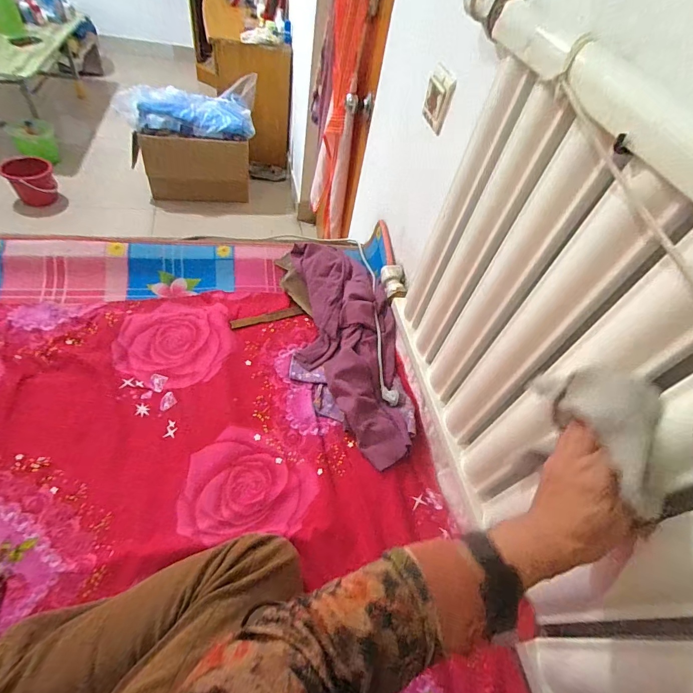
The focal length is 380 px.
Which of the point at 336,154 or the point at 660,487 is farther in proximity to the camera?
the point at 336,154

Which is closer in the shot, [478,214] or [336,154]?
[478,214]

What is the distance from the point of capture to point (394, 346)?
868mm

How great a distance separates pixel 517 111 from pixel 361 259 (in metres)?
0.641

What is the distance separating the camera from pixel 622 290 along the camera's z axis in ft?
1.120

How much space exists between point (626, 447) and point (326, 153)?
1.378 meters

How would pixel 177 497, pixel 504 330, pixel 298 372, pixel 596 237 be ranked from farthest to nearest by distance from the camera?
pixel 298 372 > pixel 177 497 > pixel 504 330 > pixel 596 237

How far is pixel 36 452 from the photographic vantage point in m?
0.648

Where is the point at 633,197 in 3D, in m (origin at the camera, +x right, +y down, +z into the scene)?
(0.244, -0.127, 0.321)

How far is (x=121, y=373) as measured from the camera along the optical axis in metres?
0.781

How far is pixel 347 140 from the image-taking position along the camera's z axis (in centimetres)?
128.5

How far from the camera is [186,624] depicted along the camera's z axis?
448mm

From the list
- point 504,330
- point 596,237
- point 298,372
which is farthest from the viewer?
point 298,372

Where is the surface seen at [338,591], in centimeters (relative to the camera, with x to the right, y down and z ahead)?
(-0.6, 19.2, 29.6)

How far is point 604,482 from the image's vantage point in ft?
0.996

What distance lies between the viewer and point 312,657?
0.827ft

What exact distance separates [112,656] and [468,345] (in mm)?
599

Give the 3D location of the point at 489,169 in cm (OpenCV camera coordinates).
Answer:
(19.5, -24.1, 51.8)

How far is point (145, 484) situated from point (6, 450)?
24.0cm

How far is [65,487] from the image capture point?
63.4 cm

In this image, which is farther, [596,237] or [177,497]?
[177,497]

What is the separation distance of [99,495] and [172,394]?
0.210m

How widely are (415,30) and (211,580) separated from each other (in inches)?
41.92
